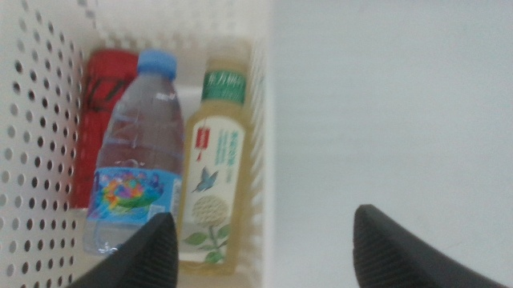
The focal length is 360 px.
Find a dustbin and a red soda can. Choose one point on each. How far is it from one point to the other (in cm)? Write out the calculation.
Dustbin: at (33, 160), depth ~ 26.6 cm
Red soda can: at (101, 112), depth ~ 32.1 cm
Difference across the image ~ 4.8 cm
Depth difference = 32.1 - 26.6 = 5.5 cm
Distance = sqrt(difference across the image**2 + depth difference**2) = sqrt(4.8**2 + 5.5**2) = 7.3 cm
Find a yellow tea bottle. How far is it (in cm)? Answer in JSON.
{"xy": [218, 160], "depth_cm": 30.3}
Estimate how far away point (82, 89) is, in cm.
33.3
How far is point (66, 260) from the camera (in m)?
0.302
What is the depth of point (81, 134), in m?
0.326
